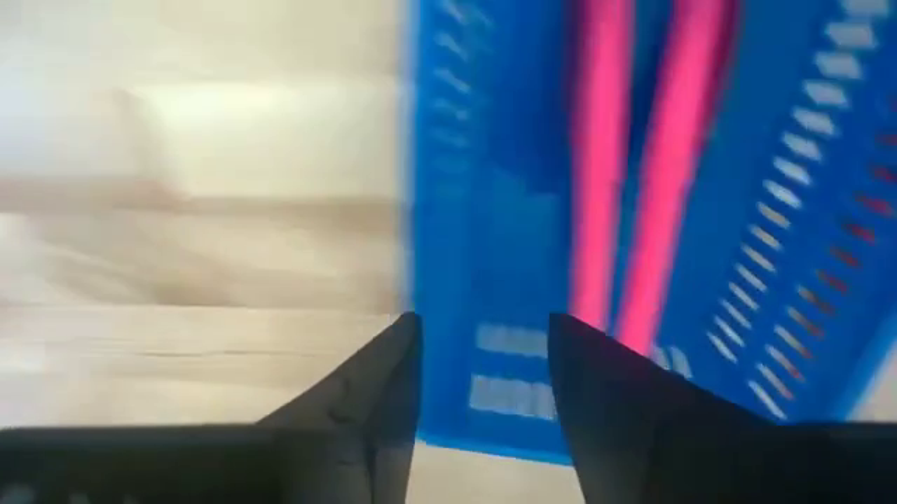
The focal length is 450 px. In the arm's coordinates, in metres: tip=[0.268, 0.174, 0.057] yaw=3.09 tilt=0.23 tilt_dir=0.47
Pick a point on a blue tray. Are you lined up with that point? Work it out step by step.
Blue tray: pixel (489, 210)
Spot straight below the gripper: (507, 229)
Error right in the image ≈ -0.007 m
Error up in the image ≈ 0.007 m
Image right, in the arm's axes = (cos(yaw), sin(yaw)) = (cos(3.09), sin(3.09)) = (-0.999, 0.052)
Image up, in the arm's axes = (-sin(yaw), cos(yaw)) = (-0.052, -0.999)
Move = error right × image right + error up × image up = -0.007 × (-0.999, 0.052) + 0.007 × (-0.052, -0.999) = (0.007, -0.007) m
Target = tip + move = (0.268, 0.174) + (0.007, -0.007) = (0.275, 0.167) m
Length of the move = √(0.007² + (-0.007)²) = 0.010 m
Lined up (within 0.02 m)? 0.010 < 0.02, so yes
